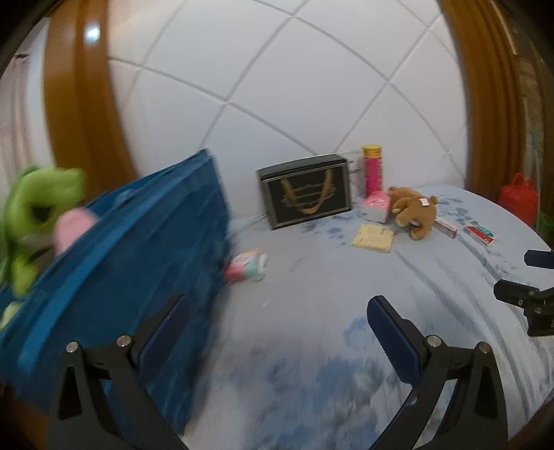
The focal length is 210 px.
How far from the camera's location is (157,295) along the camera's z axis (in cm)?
20.6

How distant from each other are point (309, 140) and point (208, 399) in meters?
0.79

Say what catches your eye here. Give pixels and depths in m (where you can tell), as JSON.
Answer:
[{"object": "pink pack", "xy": [376, 206], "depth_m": 0.572}, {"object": "red bag", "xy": [519, 199]}, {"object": "brown bear plush", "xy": [416, 210], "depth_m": 0.440}, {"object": "pink-green packet", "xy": [247, 266], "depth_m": 0.493}, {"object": "pink-yellow tube", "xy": [371, 168], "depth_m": 0.629}, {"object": "green frog plush", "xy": [38, 201]}]

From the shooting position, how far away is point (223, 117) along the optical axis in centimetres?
65.1

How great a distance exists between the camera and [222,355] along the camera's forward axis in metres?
0.34

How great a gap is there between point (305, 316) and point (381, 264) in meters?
0.22

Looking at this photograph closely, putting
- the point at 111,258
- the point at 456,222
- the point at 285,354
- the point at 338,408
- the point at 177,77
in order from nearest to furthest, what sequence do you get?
1. the point at 111,258
2. the point at 338,408
3. the point at 285,354
4. the point at 456,222
5. the point at 177,77

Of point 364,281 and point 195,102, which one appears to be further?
point 195,102

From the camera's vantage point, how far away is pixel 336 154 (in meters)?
0.72

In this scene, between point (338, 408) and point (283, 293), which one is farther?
point (283, 293)

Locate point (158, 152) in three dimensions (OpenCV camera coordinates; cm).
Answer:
(-46.5, -32.6, 70.3)

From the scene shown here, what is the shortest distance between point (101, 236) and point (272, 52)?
744mm

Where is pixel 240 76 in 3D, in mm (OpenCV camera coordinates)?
(-124, -544, 574)

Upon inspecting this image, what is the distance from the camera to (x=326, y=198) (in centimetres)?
65.9

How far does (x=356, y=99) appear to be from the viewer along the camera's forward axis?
609 mm

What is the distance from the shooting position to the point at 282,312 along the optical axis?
408 mm

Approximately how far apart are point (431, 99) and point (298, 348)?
991 millimetres

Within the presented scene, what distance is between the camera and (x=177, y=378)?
208 mm
